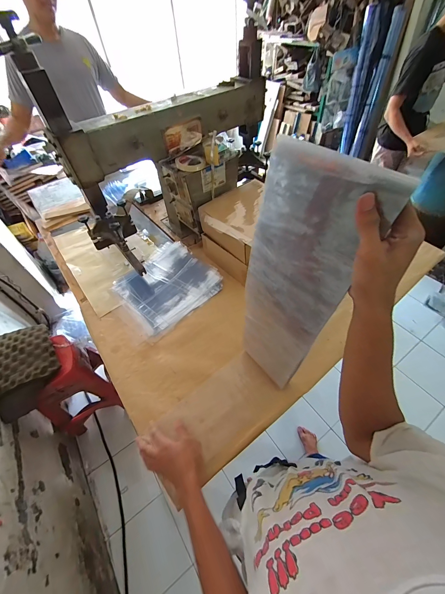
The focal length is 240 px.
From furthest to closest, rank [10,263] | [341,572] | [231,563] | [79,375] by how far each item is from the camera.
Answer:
[10,263] → [79,375] → [231,563] → [341,572]

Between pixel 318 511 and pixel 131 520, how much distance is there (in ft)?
4.31

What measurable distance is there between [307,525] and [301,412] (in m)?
1.24

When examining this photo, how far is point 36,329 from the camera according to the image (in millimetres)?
1140

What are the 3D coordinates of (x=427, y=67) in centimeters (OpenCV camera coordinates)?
(112.8, -126.2, 134.3)

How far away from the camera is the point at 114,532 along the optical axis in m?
1.11

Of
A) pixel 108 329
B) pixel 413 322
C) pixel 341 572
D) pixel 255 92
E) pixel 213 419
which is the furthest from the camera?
pixel 413 322

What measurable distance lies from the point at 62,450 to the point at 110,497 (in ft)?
1.07

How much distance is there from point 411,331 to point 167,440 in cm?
174.8

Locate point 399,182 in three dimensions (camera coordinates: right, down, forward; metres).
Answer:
(0.162, -0.105, 0.224)

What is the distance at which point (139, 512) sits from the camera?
1168 mm

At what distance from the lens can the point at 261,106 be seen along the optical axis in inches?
37.36

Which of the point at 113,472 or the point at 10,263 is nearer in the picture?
the point at 113,472

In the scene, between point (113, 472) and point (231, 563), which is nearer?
point (231, 563)

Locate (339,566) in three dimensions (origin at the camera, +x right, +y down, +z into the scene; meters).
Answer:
(0.095, 0.218, 0.198)

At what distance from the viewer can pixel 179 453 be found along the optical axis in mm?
509

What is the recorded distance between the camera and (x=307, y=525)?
249mm

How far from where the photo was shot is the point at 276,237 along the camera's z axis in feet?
1.10

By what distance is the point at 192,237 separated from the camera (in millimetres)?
1025

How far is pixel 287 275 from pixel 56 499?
1.28m

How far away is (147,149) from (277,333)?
720mm

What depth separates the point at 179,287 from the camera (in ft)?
2.80
